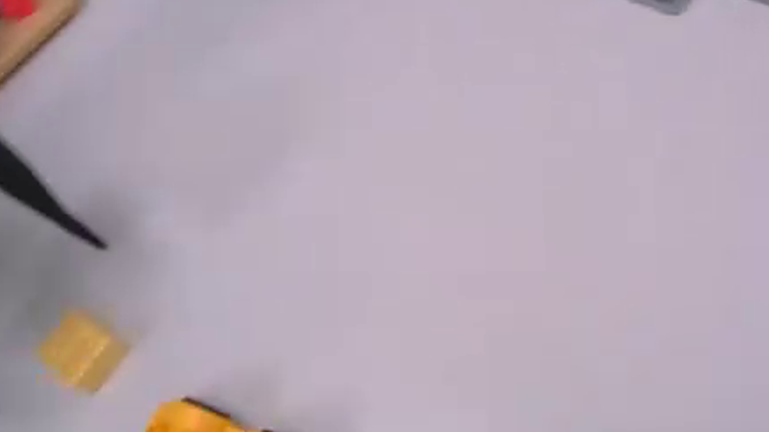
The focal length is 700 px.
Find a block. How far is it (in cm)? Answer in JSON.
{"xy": [78, 349], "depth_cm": 37.8}
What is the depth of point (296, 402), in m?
0.359
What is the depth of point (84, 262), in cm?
42.7
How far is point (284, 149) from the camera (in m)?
0.434
